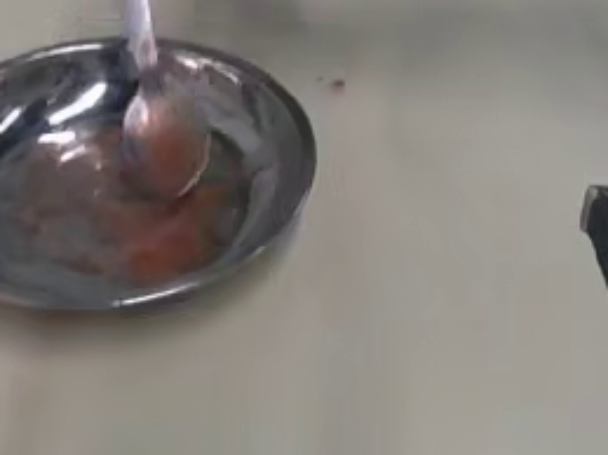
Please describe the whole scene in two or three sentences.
A shiny metal bowl containing a spoon and some reddish residue sits on a pale, plain surface at the left of the view. A small dark speck lies on the surface near the bowl. Part of a dark object is visible at the right edge, and the rest of the surface is mostly empty.
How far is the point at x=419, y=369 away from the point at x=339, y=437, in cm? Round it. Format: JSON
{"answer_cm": 3}
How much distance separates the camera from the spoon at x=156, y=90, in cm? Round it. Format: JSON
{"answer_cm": 34}
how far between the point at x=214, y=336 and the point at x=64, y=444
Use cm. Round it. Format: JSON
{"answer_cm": 6}
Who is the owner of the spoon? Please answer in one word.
Unknown
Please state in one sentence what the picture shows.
The picture shows a metal bowl with a spoon and reddish remains in it, resting on a light-coloured surface.
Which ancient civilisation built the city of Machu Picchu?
Machu Picchu was built by the Inca civilisation.
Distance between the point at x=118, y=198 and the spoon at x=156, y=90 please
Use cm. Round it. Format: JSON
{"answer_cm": 5}
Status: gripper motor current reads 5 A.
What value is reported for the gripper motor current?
5 A
